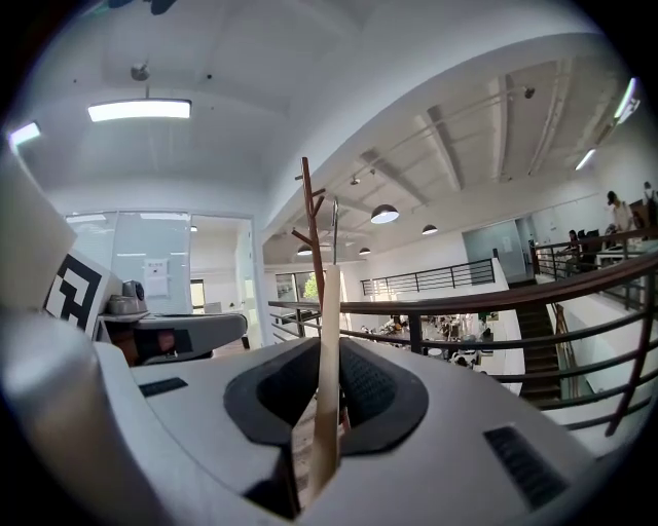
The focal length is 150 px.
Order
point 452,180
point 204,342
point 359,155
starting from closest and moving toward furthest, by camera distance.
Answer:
point 204,342 < point 359,155 < point 452,180

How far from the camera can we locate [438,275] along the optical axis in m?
5.04

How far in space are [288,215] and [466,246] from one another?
222.18 inches

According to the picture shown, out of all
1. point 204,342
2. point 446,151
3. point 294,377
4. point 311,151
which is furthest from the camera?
point 446,151

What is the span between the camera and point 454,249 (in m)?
4.56

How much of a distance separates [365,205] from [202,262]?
504.2 cm

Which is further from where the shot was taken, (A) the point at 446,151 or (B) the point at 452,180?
(B) the point at 452,180

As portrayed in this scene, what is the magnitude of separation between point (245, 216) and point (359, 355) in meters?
2.68

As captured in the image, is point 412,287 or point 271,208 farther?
point 412,287

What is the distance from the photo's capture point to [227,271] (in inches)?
148.30

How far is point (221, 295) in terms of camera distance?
359.1cm

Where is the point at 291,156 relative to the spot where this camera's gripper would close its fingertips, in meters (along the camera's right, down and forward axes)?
(-0.493, -1.370, 1.587)

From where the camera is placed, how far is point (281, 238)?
551.7 centimetres

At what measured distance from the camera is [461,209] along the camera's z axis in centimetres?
411.4

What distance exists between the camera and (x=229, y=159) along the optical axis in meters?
2.09

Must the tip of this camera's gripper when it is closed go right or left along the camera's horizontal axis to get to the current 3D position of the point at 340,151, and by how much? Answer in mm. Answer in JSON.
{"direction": "right", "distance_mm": 81}

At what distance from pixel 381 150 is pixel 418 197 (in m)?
2.55

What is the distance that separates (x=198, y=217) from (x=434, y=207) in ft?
21.08

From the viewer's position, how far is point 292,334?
1904mm

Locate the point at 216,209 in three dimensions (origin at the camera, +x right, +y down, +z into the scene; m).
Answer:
(-1.718, -0.791, 1.945)

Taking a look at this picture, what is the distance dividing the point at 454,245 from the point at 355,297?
4724 millimetres

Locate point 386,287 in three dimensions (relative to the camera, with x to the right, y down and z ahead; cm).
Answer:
(241.6, 112.1, 662.0)

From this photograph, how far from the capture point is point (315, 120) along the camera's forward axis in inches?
50.61

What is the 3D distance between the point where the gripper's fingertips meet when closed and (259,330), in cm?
251.6

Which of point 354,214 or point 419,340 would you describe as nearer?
point 419,340

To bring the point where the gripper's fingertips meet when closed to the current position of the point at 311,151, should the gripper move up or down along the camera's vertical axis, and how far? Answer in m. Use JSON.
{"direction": "up", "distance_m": 1.154}

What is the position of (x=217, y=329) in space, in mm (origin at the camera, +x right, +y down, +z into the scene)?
(-111, 66, 125)
